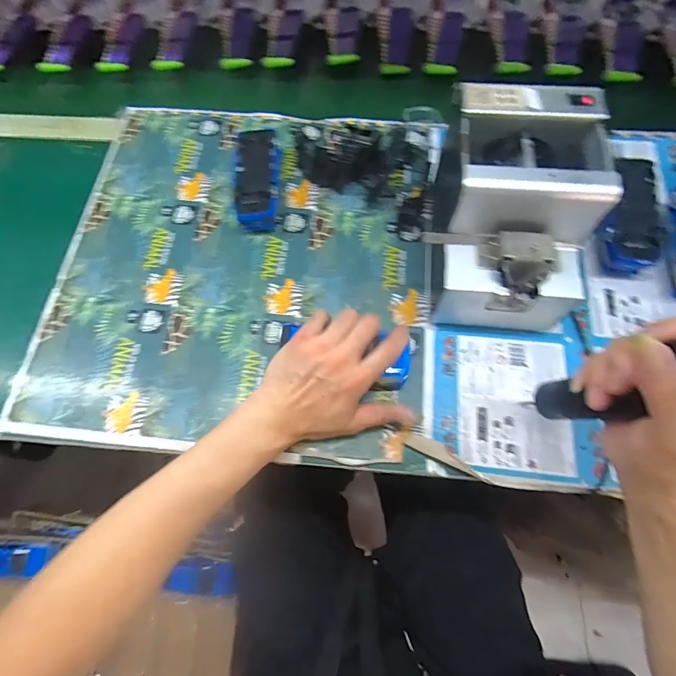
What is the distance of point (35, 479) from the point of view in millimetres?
1077

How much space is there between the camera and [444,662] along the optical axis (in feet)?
1.34

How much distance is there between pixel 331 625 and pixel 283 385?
321 millimetres

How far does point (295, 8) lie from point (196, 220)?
0.40 metres

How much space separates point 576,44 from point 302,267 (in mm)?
516

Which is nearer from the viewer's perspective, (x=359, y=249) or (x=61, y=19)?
(x=359, y=249)

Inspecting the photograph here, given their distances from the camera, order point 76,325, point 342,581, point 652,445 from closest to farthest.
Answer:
point 652,445
point 76,325
point 342,581

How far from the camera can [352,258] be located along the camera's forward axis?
0.46 m

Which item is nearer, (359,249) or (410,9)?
(359,249)

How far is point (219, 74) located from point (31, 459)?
43.33 inches

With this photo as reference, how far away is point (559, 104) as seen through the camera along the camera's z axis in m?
0.34

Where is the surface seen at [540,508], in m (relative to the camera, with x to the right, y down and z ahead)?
(0.433, 0.363, 0.829)

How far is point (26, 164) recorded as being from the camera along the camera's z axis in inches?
21.85

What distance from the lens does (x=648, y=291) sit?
0.43 metres

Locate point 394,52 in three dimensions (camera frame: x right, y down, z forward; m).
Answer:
(0.082, -0.420, 0.570)

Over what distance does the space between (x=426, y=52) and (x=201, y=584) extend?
2.888 ft

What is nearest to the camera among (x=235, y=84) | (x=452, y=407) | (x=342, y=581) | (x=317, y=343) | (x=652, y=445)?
(x=652, y=445)

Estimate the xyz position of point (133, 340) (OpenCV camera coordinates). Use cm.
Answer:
(-22.6, 0.3, 42.8)

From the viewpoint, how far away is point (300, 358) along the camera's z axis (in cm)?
34.7

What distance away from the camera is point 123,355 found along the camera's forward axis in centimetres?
42.2

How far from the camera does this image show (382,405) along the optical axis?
0.36 metres

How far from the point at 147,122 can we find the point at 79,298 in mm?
274

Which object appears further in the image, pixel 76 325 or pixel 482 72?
pixel 482 72
